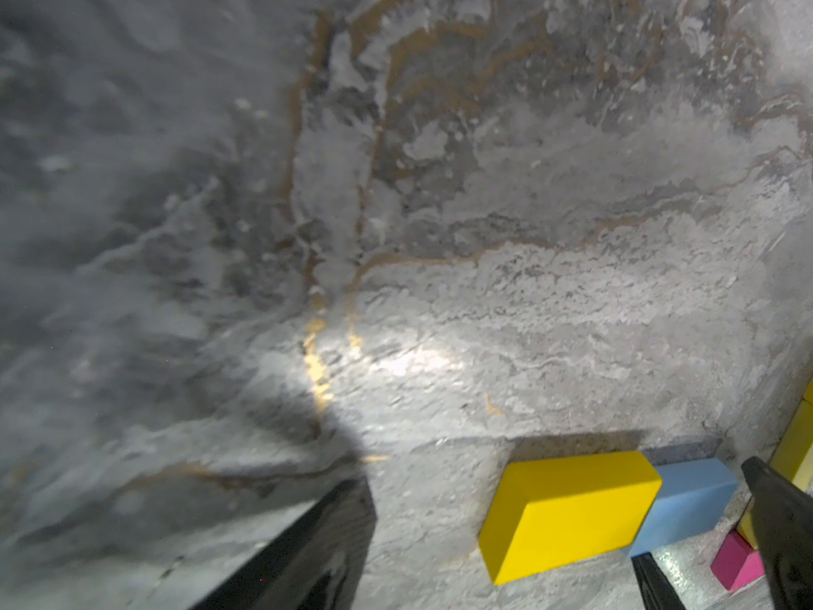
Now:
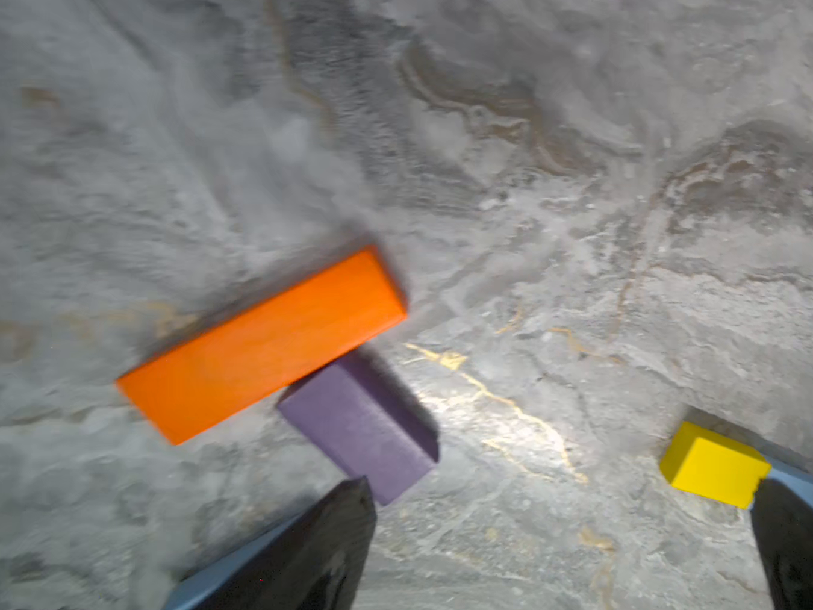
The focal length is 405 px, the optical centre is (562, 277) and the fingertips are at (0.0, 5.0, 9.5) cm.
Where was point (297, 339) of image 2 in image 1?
out of view
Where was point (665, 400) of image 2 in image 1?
[494, 466]
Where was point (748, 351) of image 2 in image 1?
[625, 340]
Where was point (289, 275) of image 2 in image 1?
out of view
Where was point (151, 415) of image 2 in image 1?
out of view
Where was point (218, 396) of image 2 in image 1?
out of view
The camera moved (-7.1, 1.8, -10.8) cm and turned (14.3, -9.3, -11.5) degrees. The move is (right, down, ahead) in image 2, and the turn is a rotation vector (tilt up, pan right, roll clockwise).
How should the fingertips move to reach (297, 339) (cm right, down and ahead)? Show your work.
In image 1: out of view, so can't triangulate
Estimated depth ≈ 14.6 cm
Right of the camera = (x - centre x) × depth / focal length = (297 - 562) × 14.6 / 405 = -9.6 cm
Down from the camera = (y - centre y) × depth / focal length = (339 - 277) × 14.6 / 405 = 2.2 cm
Offset = (right, down, depth) - fingertips = (-9.6, 2.2, 14.6) - (0.0, 5.0, 9.5) = (-9.6, -2.8, 5.1) cm
Would closing now pinch that exact spot? no
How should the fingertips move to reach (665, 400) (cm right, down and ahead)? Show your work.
In image 1: (494, 466)
Lens distortion: small
With the camera's turn undone = (494, 466) rotated by (-14.3, 9.3, 11.5) degrees = (503, 587)
Parallax in y = 587 - 400 = 187 px
Pixels from centre = 587 - 277 = 310 px
Depth = (focal length × move down - pixels from centre × move ahead) / parallax = (405 × 1.8 - 310 × (-10.8)) / 187 = (729 - (-3348)) / 187 = 4077 / 187 = 21.8 cm
Right of the camera ≈ 5.6 cm
Down from the camera ≈ 6.2 cm
Offset = (right, down, depth) - fingertips = (5.6, 6.2, 21.8) - (0.0, 5.0, 9.5) = (5.6, 1.2, 12.3) cm
Would closing now pinch that exact spot? no
